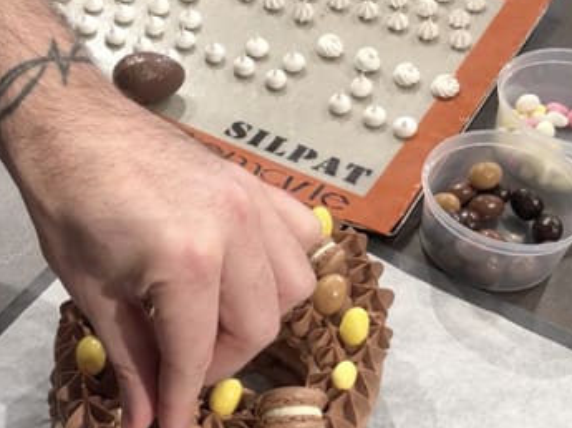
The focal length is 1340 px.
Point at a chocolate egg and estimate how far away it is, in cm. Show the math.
Position in the image: (148, 77)
Edge pixels: (113, 75), (184, 78)
Apparent span = sqrt((184 - 113)**2 + (78 - 75)**2) = 71 px
True span ~ 4.9 cm
Depth = focal length * true span / apparent span = 1340 * 4.9 / 71 = 92.5 cm
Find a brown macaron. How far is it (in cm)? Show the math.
Position in the image: (290, 417)
Edge pixels: (257, 423), (322, 410)
Apparent span = sqrt((322 - 257)**2 + (423 - 410)**2) = 66 px
True span ~ 3.4 cm
Depth = focal length * true span / apparent span = 1340 * 3.4 / 66 = 69.0 cm
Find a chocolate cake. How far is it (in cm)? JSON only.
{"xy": [236, 425], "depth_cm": 70.5}
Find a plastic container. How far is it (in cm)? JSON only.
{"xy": [518, 173], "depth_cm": 90.6}
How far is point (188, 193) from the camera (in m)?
0.575
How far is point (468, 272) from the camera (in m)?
0.858
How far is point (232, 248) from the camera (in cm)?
58.2
